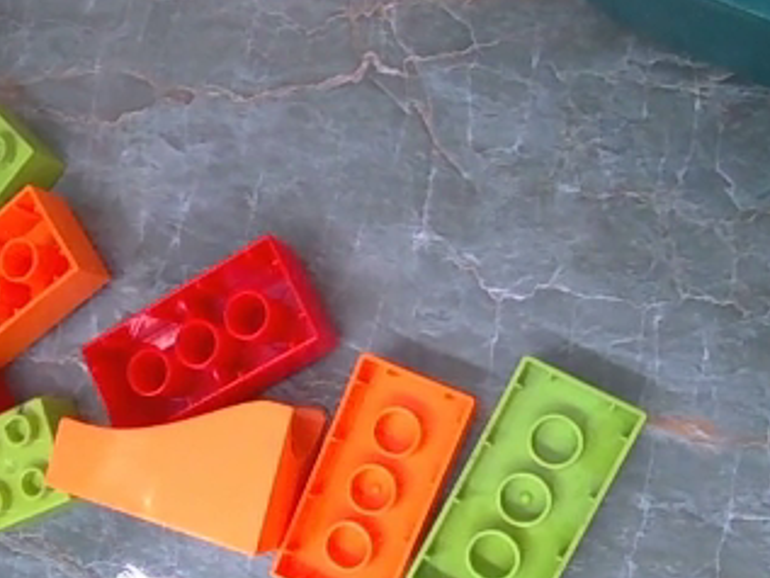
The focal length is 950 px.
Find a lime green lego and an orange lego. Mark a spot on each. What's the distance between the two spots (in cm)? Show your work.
Lime green lego: at (542, 467), depth ≈ 23.1 cm
Orange lego: at (402, 423), depth ≈ 24.5 cm
Offset across the image ≈ 3.4 cm
Depth offset = 24.5 - 23.1 = 1.4 cm
Straight-line distance = √(offset across the image² + depth offset²) = √(3.4² + 1.4²) = 3.7 cm
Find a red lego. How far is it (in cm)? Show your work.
Location: (244, 321)
Opposite edges: (108, 406), (313, 285)
Size in pixels = √((313 - 108)² + (406 - 285)²) = 238 px
Real size ≈ 6.5 cm
Depth = focal length · real size / size in pixels = 950 · 6.5 / 238 = 25.9 cm
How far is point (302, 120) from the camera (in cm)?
27.4
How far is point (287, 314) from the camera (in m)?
0.25
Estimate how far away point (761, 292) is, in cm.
22.6
